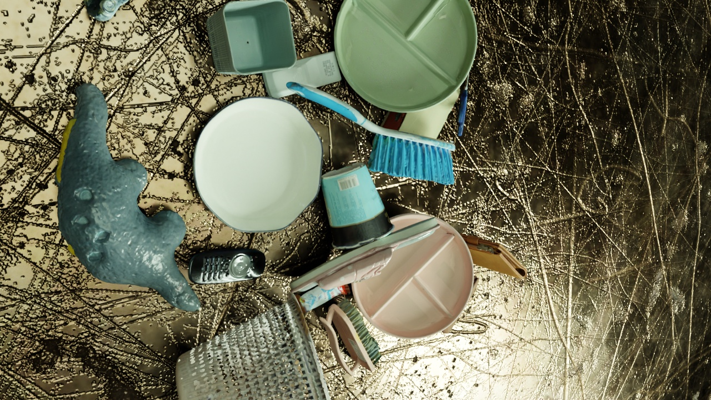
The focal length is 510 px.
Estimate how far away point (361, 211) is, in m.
0.790
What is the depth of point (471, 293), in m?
0.994
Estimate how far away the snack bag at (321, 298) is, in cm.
88.4
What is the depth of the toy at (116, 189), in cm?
68.1
